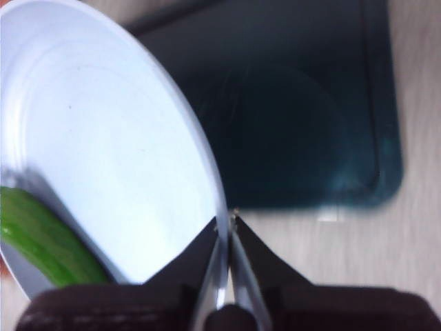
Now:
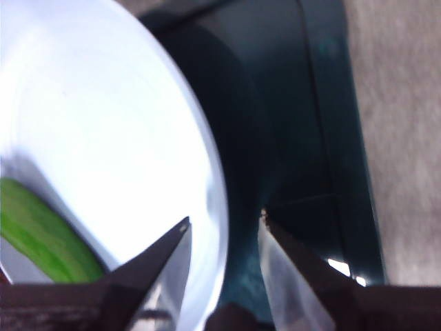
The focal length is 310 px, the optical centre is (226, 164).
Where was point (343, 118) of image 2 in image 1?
[378, 41]
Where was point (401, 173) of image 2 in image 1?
[413, 78]
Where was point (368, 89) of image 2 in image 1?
[395, 24]
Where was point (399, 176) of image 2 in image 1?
[411, 80]
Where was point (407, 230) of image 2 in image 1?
[414, 116]
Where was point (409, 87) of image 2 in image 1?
[420, 22]
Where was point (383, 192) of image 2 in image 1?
[400, 91]
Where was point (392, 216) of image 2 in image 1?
[405, 107]
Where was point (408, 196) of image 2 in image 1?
[416, 92]
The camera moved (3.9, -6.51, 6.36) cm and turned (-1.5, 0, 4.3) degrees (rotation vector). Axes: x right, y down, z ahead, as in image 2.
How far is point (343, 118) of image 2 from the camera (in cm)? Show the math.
Match in image 1: (378, 41)
Lens distortion: small
Without the rotation = (378, 41) rotated by (1.5, 0, -4.3) degrees = (370, 20)
Disparity in y = 20 − 118 = -98 px
Pixels from centre = 20 − 164 = -144 px
Depth = (focal length × move down − pixels from centre × move ahead) / disparity = (310 × (-6.51) − (-144) × 6.36) / (-98) = (-2018.1 − (-915.84)) / (-98) = -1102.26 / (-98) = 11.2 cm
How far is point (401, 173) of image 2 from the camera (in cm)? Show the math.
Match in image 1: (413, 78)
Lens distortion: small
Without the rotation = (413, 78) rotated by (1.5, 0, -4.3) degrees = (407, 55)
Disparity in y = 55 − 173 = -118 px
Pixels from centre = 55 − 164 = -109 px
Depth = (focal length × move down − pixels from centre × move ahead) / disparity = (310 × (-6.51) − (-109) × 6.36) / (-118) = (-2018.1 − (-693.24)) / (-118) = -1324.86 / (-118) = 11.2 cm
